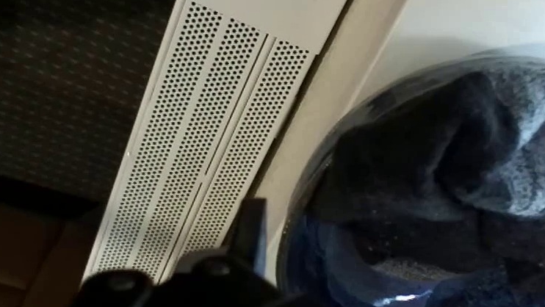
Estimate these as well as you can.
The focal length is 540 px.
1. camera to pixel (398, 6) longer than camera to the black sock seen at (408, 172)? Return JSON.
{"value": true}
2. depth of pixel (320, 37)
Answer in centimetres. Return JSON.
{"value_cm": 42.2}
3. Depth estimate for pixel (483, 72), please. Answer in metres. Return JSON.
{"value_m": 0.182}
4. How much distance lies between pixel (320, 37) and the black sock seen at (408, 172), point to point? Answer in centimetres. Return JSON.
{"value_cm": 25.6}
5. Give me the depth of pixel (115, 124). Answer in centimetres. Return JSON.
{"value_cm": 118.3}
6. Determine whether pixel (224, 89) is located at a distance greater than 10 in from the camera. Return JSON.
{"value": true}
